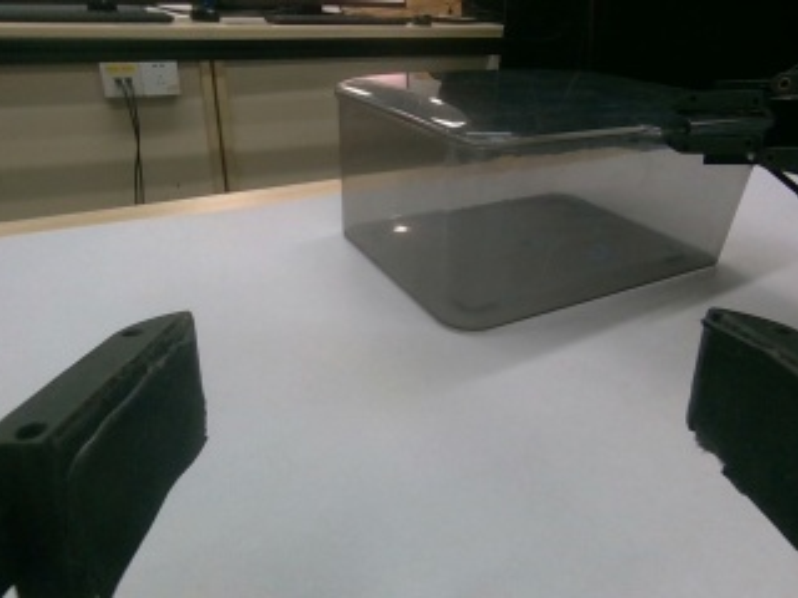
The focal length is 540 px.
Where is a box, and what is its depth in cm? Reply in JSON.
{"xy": [529, 205], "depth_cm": 26.0}
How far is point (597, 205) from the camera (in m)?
0.282
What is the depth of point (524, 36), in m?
1.389
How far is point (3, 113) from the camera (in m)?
1.189
